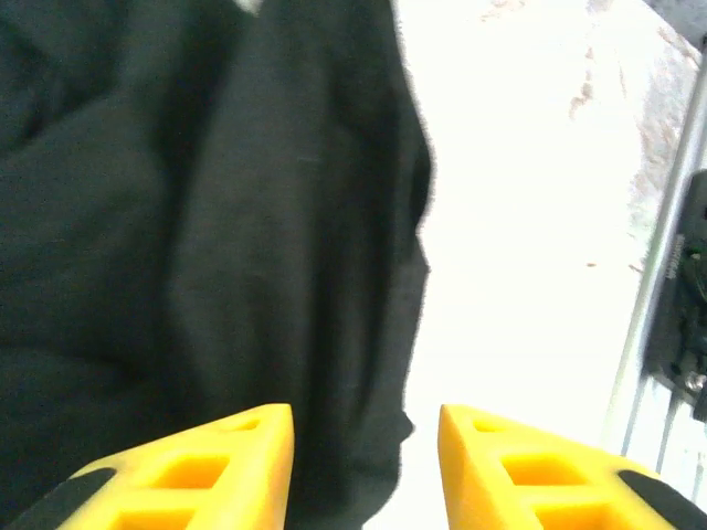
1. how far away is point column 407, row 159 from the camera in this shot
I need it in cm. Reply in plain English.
Point column 407, row 159 is at a depth of 13.1 centimetres.
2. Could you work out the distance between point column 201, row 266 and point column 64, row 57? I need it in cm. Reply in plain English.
Going straight from point column 201, row 266 to point column 64, row 57 covers 10.4 centimetres.
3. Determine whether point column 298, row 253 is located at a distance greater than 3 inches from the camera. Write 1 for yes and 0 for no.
1
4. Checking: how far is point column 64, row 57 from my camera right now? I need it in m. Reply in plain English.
In this image, the depth of point column 64, row 57 is roughly 0.150 metres.
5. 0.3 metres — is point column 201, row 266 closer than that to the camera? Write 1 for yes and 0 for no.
1
